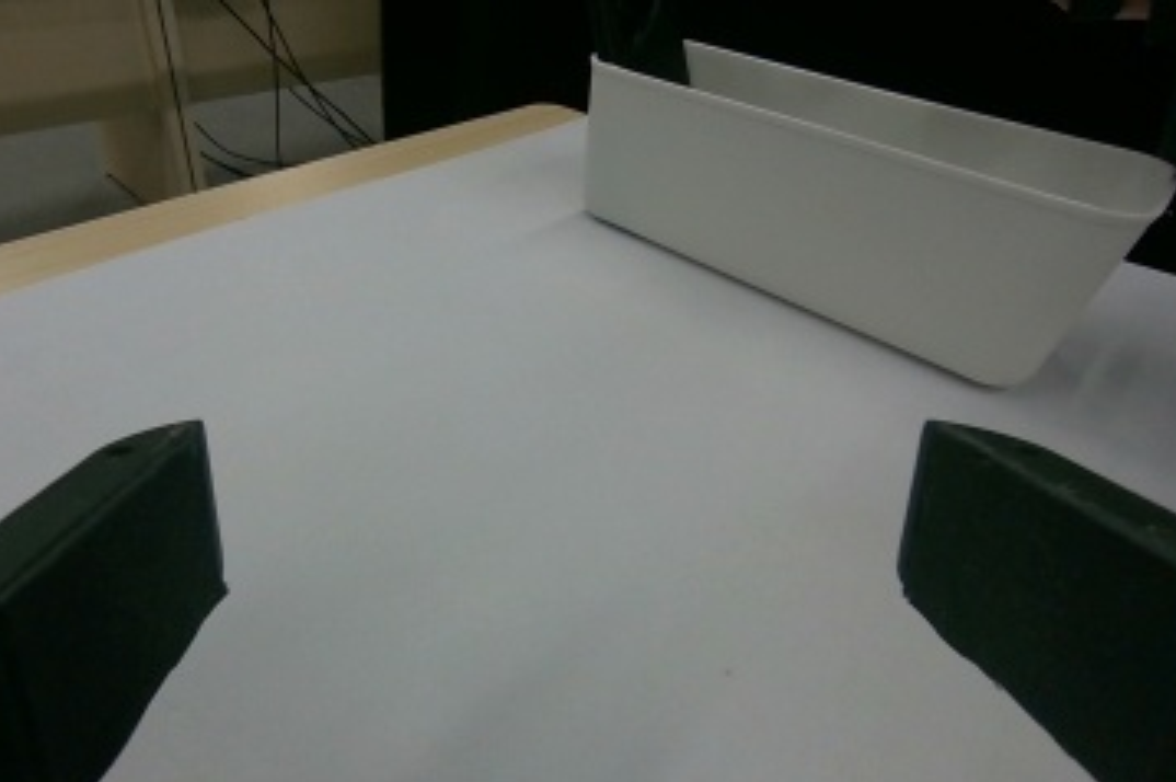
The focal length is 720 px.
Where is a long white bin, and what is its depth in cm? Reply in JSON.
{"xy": [941, 221], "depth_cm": 31.6}
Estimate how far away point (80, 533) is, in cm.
6.3
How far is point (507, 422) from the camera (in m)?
0.300
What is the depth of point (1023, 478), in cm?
7.8
